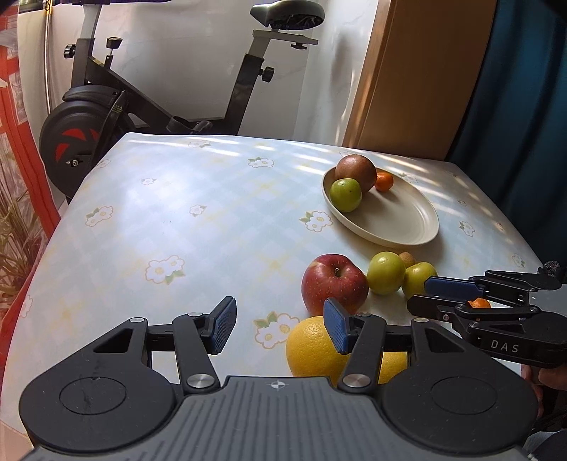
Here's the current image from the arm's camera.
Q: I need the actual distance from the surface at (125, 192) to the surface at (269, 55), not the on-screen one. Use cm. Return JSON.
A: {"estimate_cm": 88.7}
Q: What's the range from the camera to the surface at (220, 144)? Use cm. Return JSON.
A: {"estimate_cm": 47.8}
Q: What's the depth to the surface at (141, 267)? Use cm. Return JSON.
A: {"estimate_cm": 26.2}
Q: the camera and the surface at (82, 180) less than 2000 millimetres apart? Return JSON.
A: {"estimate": true}
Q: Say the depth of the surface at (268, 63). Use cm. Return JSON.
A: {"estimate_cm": 91.1}
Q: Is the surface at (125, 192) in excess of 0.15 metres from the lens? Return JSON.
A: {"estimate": true}
